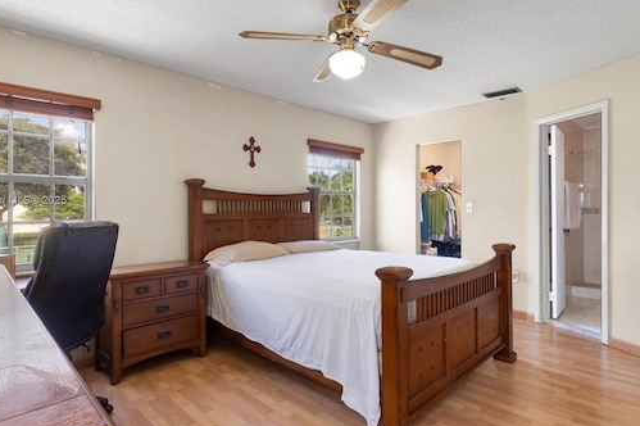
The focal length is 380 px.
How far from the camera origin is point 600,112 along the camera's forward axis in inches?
129

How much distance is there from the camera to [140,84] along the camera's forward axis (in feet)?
10.0

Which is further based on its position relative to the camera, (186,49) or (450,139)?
(450,139)

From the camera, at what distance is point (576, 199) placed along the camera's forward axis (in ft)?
16.2

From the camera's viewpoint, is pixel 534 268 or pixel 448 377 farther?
pixel 534 268

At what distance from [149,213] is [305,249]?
1474 millimetres

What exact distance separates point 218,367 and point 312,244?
4.93 feet

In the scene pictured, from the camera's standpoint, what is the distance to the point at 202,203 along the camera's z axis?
3400mm

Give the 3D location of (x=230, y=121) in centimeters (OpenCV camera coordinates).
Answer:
(-89, -91, 367)

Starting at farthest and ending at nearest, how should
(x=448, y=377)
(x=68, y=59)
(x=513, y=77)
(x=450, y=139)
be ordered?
(x=450, y=139)
(x=513, y=77)
(x=68, y=59)
(x=448, y=377)

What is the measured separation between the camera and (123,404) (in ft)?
7.51

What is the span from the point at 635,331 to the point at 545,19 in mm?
2483

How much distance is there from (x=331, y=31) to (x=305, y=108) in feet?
7.70

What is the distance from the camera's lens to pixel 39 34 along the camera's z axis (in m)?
2.52

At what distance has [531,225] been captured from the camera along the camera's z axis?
3.84m

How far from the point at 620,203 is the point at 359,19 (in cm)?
272

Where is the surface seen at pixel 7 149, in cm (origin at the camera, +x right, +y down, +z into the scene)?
(-218, -44, 257)

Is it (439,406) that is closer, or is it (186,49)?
(439,406)

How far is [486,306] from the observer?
2.68 meters

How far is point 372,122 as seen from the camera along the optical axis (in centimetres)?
518

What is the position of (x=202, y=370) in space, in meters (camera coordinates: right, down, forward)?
(-0.86, 1.14, 2.77)

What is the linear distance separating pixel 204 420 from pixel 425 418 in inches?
48.6

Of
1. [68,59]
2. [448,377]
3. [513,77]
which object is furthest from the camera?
[513,77]
